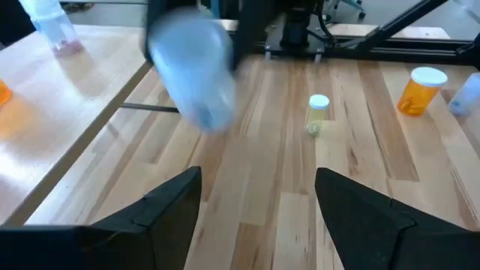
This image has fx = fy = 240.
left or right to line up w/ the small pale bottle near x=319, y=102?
right
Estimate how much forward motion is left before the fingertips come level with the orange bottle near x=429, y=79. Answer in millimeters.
264
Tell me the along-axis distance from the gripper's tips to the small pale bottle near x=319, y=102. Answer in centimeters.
23.2
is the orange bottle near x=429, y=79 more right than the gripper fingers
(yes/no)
Yes.
